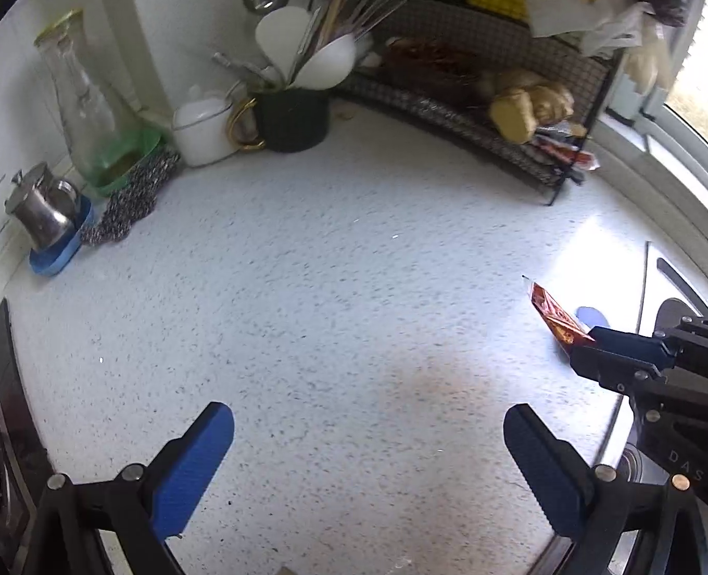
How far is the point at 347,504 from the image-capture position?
0.170 m

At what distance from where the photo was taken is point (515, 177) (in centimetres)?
31.6

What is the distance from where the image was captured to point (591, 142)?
1.023 feet

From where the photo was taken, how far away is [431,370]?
214mm

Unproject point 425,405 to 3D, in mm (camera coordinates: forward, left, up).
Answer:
(201, -49, -80)

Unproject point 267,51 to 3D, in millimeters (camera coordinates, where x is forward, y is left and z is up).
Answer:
(286, 103, 277)

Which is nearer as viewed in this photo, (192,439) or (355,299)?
(192,439)

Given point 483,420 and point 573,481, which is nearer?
point 573,481

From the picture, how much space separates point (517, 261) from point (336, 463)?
22.4 centimetres

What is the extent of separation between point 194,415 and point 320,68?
285mm

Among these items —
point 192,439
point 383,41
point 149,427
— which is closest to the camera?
point 192,439

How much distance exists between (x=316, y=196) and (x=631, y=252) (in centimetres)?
36.7

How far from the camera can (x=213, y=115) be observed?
0.280 meters

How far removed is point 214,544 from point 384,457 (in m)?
0.142

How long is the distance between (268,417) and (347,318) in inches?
3.62

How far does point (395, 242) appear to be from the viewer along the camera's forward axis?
0.879 feet

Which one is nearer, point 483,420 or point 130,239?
point 483,420

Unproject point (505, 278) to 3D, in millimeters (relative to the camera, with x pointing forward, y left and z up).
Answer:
(250, -129, 10)

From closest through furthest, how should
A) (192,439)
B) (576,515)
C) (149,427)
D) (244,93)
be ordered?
1. (576,515)
2. (192,439)
3. (149,427)
4. (244,93)

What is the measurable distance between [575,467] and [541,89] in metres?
0.372

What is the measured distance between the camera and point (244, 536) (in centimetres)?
15.7

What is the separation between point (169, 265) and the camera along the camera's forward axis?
0.867ft

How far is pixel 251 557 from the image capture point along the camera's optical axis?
149 millimetres
